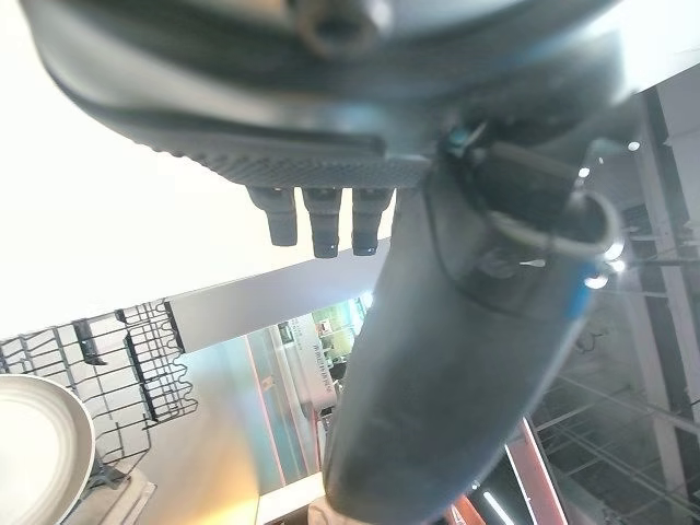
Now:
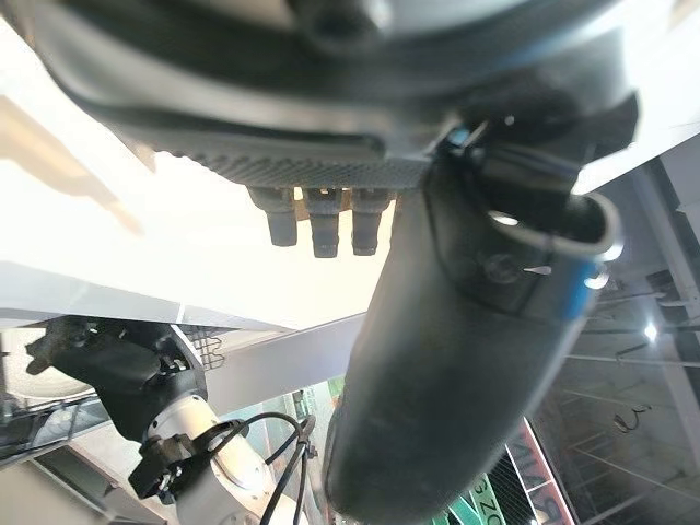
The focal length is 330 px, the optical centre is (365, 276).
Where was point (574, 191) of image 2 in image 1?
on the gripper
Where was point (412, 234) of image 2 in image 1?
on the gripper
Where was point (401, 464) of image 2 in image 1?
on the gripper
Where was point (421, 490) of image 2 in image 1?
on the gripper
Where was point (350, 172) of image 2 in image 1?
on the gripper
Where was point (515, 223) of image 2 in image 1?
moved
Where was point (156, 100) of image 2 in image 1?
on the gripper
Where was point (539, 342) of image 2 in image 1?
on the gripper
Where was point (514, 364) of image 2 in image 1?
on the gripper
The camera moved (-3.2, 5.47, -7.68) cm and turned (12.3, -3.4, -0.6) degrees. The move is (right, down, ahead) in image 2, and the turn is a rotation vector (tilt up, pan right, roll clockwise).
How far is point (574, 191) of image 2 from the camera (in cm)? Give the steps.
Match in image 1: it moves with the camera, so can't triangulate
Estimated depth ~ 5.7 cm
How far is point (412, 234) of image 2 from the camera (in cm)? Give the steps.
Match in image 1: it moves with the camera, so can't triangulate
Estimated depth ~ 6.6 cm
